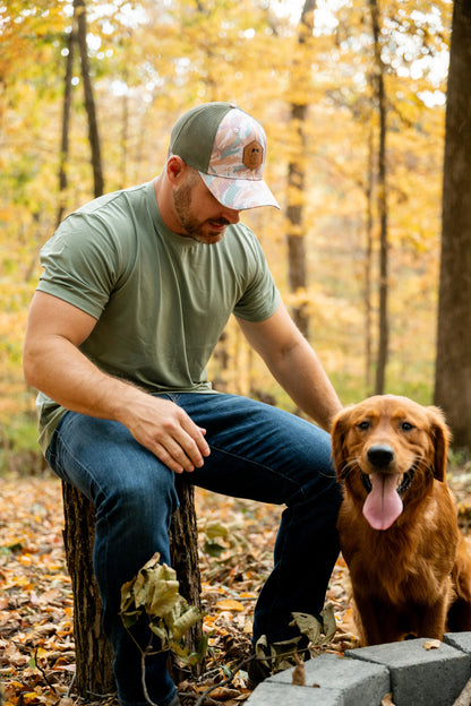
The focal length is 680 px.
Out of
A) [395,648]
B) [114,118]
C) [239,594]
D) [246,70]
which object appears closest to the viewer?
[395,648]

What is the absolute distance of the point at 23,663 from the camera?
2840 millimetres

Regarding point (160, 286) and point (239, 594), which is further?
point (239, 594)

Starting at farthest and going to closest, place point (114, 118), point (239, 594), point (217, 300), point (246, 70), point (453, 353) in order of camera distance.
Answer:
point (114, 118)
point (246, 70)
point (453, 353)
point (239, 594)
point (217, 300)

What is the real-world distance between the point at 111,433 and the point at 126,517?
1.12 ft

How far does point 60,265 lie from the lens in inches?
92.7

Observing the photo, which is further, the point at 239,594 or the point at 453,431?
the point at 453,431

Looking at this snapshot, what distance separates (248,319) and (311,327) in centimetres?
1706

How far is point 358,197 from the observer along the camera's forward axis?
14.1 m

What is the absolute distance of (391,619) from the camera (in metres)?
2.72

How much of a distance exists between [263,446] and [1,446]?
15887 mm

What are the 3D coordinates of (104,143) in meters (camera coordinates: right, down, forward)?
(-2.82, -4.53, 14.64)

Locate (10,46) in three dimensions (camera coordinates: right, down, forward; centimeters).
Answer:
(-246, -336, 745)

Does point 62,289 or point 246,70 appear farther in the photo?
point 246,70

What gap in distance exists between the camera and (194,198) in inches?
105

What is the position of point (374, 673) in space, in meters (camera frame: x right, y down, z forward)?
(0.43, 0.99, 2.10)

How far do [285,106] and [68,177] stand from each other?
508 centimetres

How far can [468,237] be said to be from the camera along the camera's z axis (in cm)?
709

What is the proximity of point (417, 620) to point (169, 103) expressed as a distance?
11.4 meters

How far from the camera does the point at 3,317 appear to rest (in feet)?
37.8

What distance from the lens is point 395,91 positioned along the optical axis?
9.70m

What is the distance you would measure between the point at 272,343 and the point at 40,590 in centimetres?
205

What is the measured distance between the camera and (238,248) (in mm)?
2998
